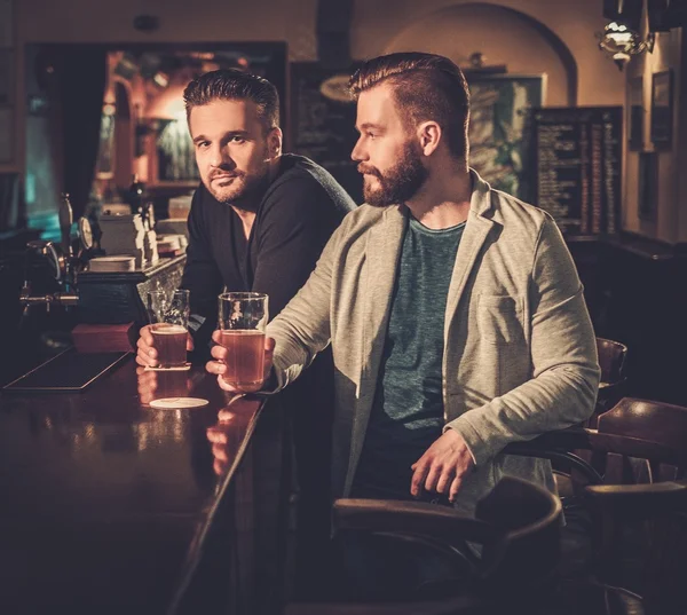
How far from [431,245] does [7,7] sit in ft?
23.6

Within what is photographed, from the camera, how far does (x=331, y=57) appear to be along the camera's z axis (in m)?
8.33

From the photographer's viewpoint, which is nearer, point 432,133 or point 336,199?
point 432,133

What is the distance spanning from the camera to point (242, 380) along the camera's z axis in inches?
90.0

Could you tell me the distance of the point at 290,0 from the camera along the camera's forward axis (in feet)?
27.4

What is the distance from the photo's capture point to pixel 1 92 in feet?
28.7

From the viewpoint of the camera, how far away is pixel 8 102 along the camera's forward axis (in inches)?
345

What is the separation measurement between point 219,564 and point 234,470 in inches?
41.7

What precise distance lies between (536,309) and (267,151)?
101 centimetres

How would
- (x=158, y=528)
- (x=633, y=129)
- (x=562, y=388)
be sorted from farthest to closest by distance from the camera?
1. (x=633, y=129)
2. (x=562, y=388)
3. (x=158, y=528)

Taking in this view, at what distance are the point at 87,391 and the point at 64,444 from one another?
0.54 m

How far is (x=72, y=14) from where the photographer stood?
27.7 feet

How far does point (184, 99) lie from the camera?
9.37 feet

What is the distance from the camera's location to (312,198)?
9.46 ft

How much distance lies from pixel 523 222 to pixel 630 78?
6173 mm

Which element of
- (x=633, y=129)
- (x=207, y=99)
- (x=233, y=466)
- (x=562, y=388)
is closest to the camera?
(x=233, y=466)

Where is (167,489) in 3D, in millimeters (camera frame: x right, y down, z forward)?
(-280, 290, 1664)

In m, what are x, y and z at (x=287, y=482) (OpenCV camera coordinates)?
(-0.18, 0.58, 3.47)

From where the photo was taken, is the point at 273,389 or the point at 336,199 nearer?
the point at 273,389

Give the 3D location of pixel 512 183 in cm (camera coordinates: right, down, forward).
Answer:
(136, -99, 839)

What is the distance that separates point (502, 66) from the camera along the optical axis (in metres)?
8.28

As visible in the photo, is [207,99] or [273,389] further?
[207,99]

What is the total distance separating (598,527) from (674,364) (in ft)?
14.0
